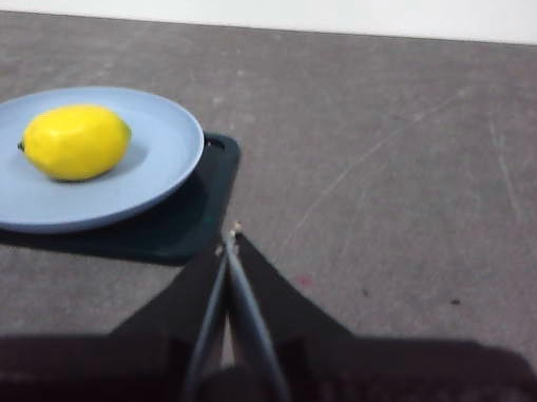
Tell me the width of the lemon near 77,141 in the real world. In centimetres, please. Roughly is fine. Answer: 8 cm
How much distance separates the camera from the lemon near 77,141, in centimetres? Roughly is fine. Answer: 33 cm
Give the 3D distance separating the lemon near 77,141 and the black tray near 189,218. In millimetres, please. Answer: 95 mm
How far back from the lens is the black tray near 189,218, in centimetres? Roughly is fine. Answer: 33 cm
